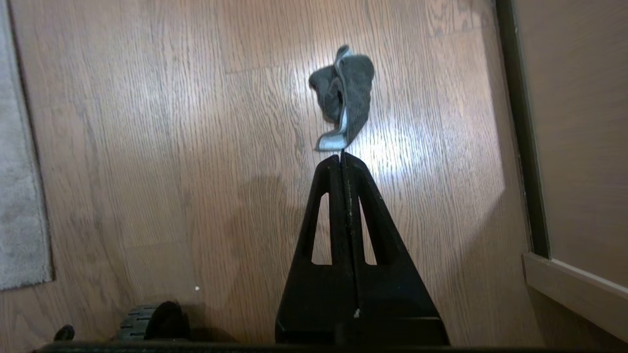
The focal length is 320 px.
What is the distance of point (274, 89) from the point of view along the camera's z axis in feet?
1.93

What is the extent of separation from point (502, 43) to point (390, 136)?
252mm

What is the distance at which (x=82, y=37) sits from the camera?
23.78 inches

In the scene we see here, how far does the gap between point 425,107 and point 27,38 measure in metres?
0.77

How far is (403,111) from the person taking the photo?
0.58 meters

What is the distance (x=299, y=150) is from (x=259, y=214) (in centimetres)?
14.1

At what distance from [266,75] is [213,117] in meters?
0.13

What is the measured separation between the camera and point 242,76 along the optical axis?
59.1 cm

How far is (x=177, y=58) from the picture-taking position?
59.6 centimetres

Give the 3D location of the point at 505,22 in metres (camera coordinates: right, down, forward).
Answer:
(0.333, -0.259, 0.533)

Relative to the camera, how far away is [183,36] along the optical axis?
59.6 centimetres

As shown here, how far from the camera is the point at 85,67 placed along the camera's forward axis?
60.4 cm

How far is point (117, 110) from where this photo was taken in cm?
60.2

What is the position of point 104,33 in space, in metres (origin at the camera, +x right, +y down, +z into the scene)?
(-0.395, -0.269, 0.602)

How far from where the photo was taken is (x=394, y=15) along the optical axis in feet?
1.91

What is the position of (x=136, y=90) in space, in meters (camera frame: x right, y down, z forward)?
(-0.331, -0.158, 0.600)

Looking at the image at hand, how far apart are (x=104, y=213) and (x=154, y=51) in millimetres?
324

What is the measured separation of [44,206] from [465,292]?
82.0 centimetres
